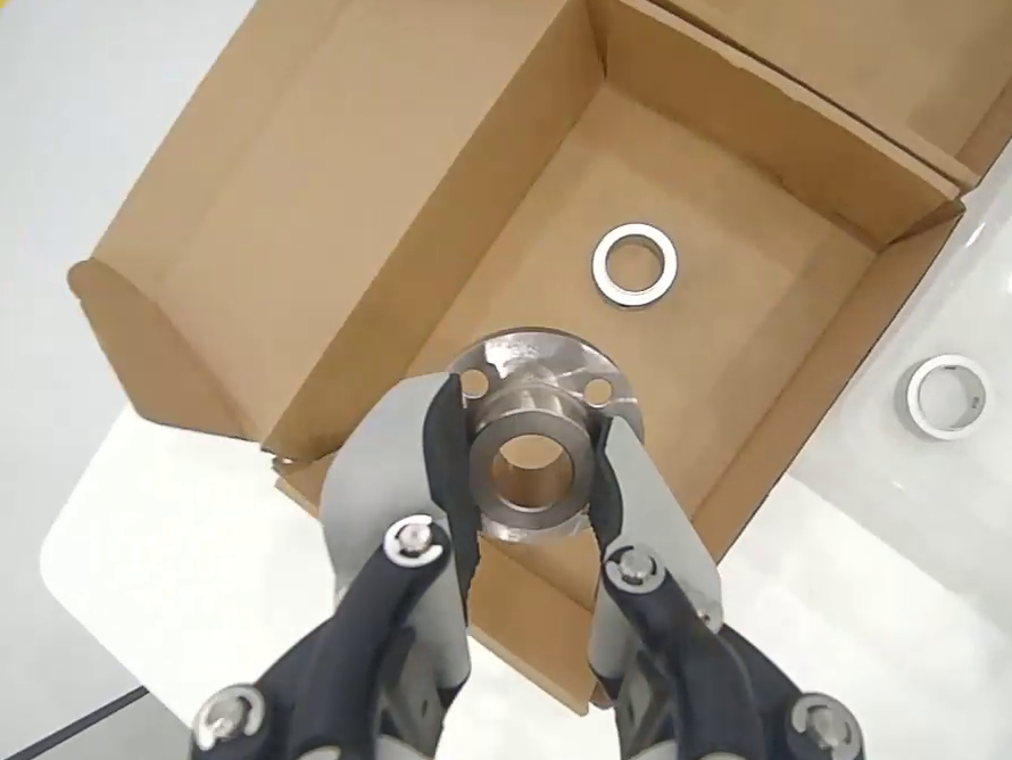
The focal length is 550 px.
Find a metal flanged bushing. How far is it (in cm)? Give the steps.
Pixel: (541, 395)
Edge pixels: (535, 330), (569, 533)
Size in the image = sqrt((569 - 535)^2 + (533 - 330)^2) = 206 px
Actual size: about 4.9 cm
Depth = focal length * actual size / size in the image = 550 * 4.9 / 206 = 13.1 cm
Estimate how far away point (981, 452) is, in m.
0.312
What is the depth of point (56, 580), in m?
0.394
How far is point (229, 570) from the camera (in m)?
0.377
